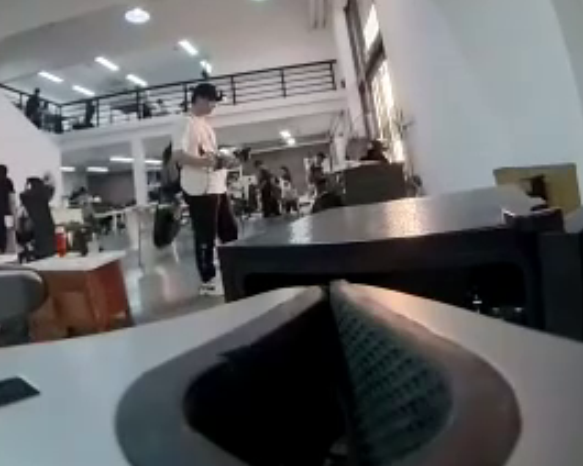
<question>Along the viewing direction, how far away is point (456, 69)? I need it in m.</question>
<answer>1.808 m</answer>
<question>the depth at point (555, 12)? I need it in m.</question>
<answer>0.843 m</answer>
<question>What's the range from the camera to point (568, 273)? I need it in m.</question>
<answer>0.228 m</answer>
